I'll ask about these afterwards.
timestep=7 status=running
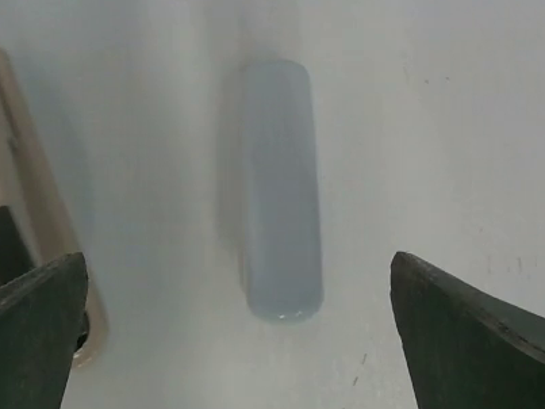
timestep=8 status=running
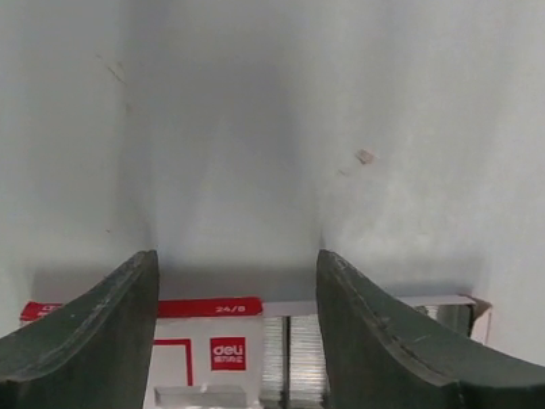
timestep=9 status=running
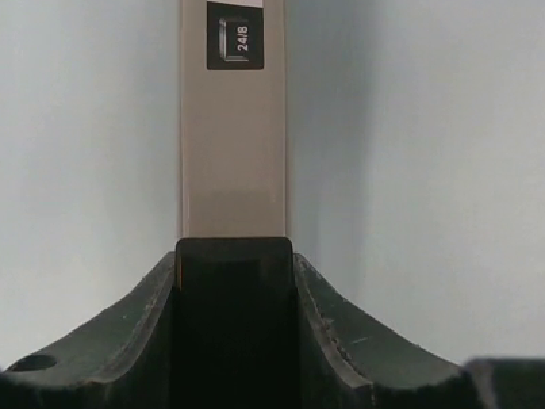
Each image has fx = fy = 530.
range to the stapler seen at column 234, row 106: 12.2cm.
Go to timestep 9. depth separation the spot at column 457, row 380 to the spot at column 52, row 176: 16.6cm.
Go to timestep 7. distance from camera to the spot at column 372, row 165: 24.9cm.
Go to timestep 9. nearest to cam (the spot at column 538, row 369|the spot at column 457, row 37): The spot at column 538, row 369.
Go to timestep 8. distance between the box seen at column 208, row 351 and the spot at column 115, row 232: 4.5cm.
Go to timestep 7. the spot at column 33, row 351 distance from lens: 11.0cm.
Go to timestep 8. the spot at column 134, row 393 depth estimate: 11.7cm.
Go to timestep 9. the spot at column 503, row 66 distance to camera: 15.7cm.
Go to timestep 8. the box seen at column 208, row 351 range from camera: 15.8cm.
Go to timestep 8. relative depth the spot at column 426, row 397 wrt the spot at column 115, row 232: -8.4cm.
